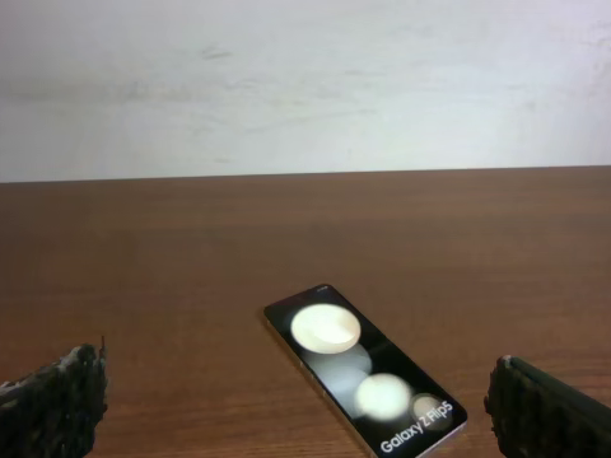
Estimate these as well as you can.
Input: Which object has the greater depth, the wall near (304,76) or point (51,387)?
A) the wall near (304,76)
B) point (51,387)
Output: A
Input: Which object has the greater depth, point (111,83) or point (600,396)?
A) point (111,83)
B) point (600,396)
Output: A
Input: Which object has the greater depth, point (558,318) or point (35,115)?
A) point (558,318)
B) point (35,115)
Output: B
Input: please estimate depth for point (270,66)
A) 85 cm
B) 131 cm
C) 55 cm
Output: C
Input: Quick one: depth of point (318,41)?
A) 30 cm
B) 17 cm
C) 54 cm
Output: C
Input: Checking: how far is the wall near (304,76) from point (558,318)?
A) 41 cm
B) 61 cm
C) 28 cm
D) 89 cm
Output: A
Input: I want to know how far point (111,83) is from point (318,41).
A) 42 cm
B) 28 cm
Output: B
